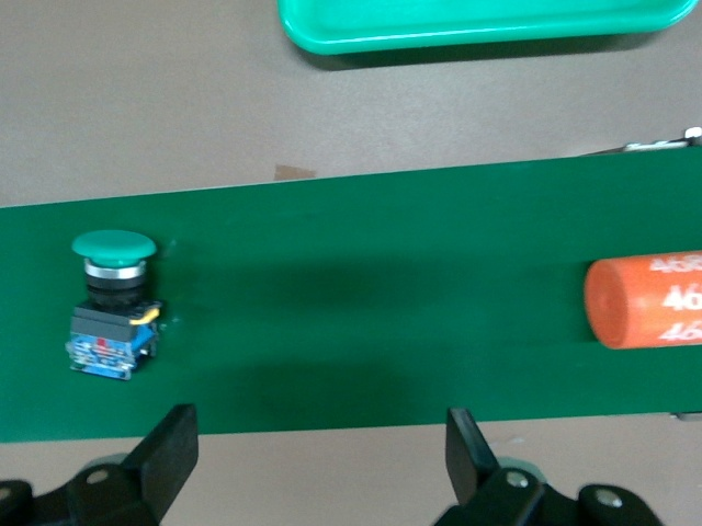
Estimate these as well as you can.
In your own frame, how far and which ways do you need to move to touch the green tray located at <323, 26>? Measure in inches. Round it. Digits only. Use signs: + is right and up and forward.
(0, 8, 5)

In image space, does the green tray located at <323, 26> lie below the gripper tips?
no

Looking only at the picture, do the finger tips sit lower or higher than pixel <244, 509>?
higher

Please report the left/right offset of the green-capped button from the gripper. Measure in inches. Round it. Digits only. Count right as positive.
-5

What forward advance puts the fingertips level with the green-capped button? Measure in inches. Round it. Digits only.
3

